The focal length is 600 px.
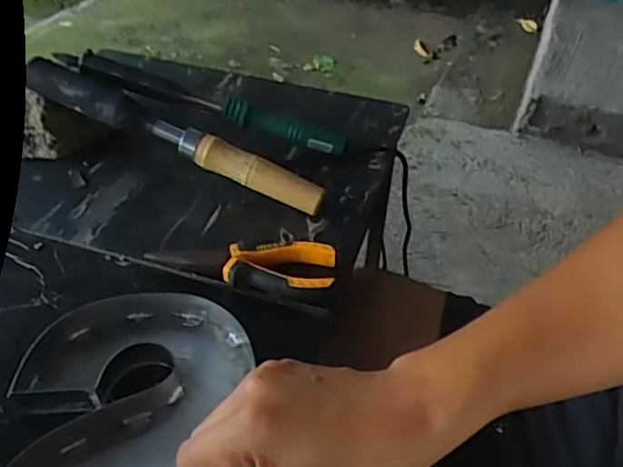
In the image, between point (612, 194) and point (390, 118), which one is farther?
point (612, 194)

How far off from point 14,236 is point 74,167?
10.1 centimetres

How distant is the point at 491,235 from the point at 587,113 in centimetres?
57.3

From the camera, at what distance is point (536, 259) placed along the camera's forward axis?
1.361m

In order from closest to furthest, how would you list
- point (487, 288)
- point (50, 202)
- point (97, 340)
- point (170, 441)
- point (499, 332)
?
point (499, 332) → point (170, 441) → point (97, 340) → point (50, 202) → point (487, 288)

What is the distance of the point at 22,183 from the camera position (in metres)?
0.564

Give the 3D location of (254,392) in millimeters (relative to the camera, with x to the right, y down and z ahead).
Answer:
(-29, 80, 301)

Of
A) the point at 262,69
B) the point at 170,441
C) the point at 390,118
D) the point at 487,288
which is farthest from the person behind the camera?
the point at 262,69

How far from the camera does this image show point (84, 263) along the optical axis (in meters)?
0.500

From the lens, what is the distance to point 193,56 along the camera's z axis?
2283 millimetres

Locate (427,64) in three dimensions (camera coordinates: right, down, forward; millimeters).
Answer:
(470, -687, 2424)

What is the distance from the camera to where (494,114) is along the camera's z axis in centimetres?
215.5

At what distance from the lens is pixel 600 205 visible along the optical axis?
5.033ft

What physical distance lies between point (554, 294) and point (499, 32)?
228.4 cm

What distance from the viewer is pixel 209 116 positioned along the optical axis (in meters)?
0.584

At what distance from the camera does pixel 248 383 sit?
0.309 metres

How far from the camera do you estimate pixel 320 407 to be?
11.73 inches

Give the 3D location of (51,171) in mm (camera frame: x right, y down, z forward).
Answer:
(-253, -61, 581)

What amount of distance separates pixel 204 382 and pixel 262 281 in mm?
91

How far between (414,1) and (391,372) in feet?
8.090

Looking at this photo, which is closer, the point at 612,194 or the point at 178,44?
the point at 612,194

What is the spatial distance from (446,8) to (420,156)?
113.2 cm

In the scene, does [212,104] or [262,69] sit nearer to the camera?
[212,104]
